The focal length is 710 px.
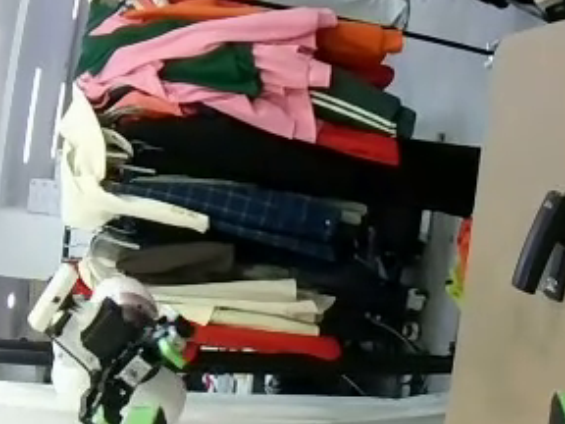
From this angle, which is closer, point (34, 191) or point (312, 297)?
point (312, 297)

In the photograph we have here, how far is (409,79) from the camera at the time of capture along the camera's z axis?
3105 millimetres

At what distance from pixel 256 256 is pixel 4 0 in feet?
11.533

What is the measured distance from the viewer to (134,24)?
1724 mm

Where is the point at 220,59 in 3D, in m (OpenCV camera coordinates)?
(-0.152, -0.365, 1.685)

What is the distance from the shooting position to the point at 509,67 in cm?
89.3

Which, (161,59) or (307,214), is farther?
(307,214)

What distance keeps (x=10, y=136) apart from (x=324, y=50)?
4364 millimetres

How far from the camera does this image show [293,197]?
1.841m

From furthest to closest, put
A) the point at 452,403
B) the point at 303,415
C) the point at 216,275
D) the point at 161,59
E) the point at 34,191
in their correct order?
the point at 34,191 → the point at 303,415 → the point at 216,275 → the point at 161,59 → the point at 452,403

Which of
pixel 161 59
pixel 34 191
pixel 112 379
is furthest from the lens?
pixel 34 191

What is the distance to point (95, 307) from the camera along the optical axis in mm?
745

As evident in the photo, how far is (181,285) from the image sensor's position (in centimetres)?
182.1

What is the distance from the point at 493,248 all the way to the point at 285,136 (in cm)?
92.0

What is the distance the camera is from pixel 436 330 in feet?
9.149

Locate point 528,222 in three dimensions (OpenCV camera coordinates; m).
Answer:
(0.294, 0.013, 0.817)

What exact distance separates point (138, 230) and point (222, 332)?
35.5 cm

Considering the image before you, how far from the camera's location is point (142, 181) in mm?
1786

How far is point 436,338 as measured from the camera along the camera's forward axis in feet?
9.134

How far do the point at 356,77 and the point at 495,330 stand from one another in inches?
42.47

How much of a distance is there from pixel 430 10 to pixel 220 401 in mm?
1946

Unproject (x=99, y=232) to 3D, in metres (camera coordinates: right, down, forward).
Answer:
(-0.500, 0.056, 1.897)
